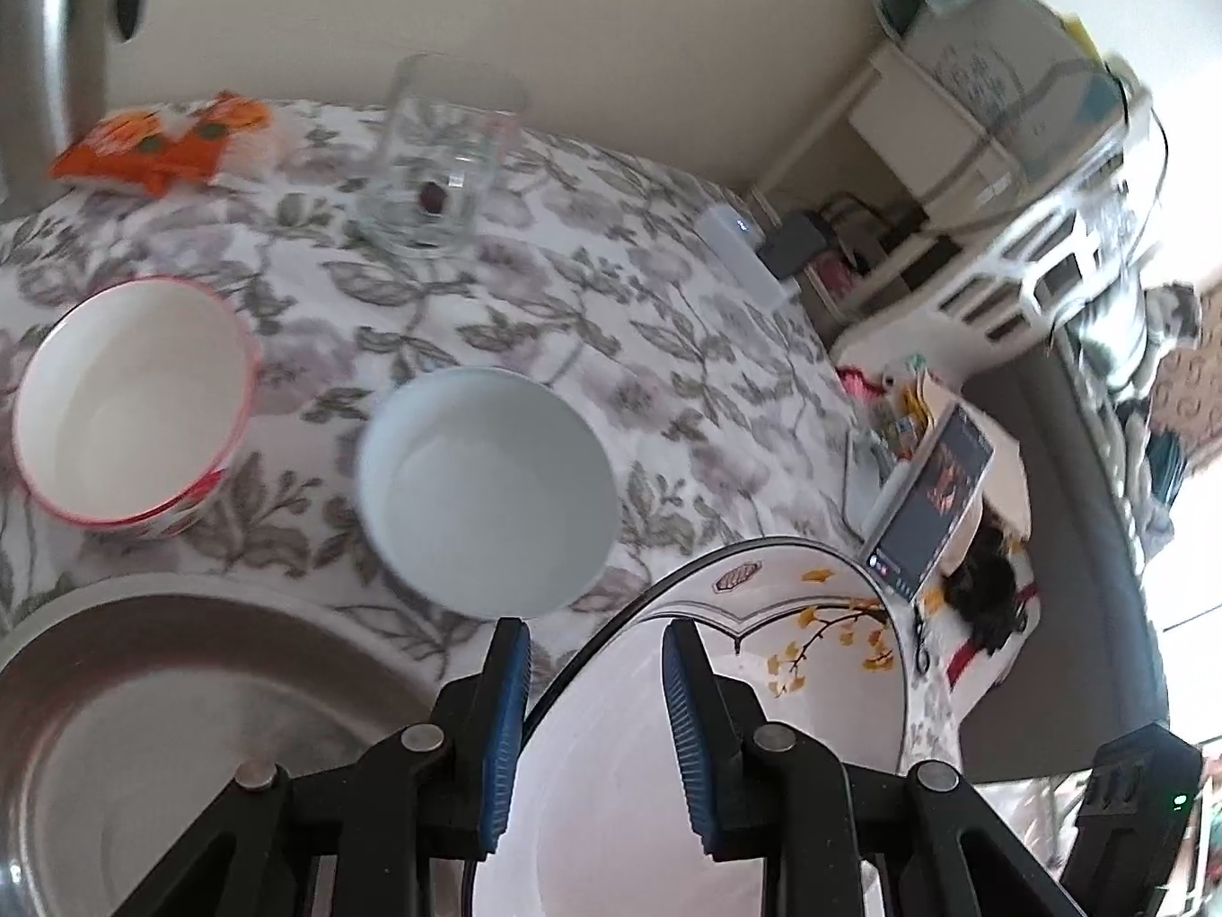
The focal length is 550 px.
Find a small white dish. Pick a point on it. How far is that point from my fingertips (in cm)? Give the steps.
Where the fingertips would meet: at (590, 638), depth ≈ 13.1 cm
Small white dish: at (486, 495), depth ≈ 25.3 cm
Forward = object depth - fingertip depth = 25.3 - 13.1 = 12.2 cm
Right of the fingertips ≈ -4.9 cm
Down from the fingertips ≈ -3.4 cm
Total distance = √(forward² + right² + down²) = √(12.2² + (-4.9)² + (-3.4)²) = 13.6 cm
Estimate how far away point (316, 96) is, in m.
0.350
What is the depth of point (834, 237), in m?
0.427
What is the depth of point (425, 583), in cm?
22.0
